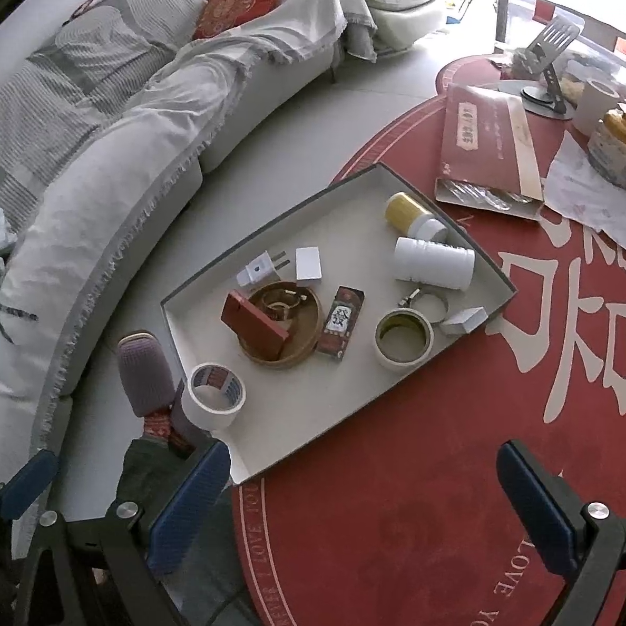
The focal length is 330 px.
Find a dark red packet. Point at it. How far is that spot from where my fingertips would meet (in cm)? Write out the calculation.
Where the fingertips would meet: pixel (365, 437), depth ≈ 12.9 cm
Dark red packet: pixel (341, 322), depth ≈ 28.5 cm
Ahead = object depth − fingertip depth = 28.5 − 12.9 = 15.6 cm
Right of the fingertips ≈ -1.9 cm
Down from the fingertips ≈ -5.9 cm
Total distance = √(ahead² + right² + down²) = √(15.6² + (-1.9)² + (-5.9)²) = 16.8 cm
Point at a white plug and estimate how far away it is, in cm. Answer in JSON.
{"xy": [257, 270], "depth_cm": 30.9}
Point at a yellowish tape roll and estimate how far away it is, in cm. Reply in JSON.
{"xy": [404, 338], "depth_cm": 27.7}
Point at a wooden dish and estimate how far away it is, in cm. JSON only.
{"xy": [293, 325], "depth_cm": 28.4}
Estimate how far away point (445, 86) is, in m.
0.556
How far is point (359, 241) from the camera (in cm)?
32.3
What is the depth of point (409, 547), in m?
0.233
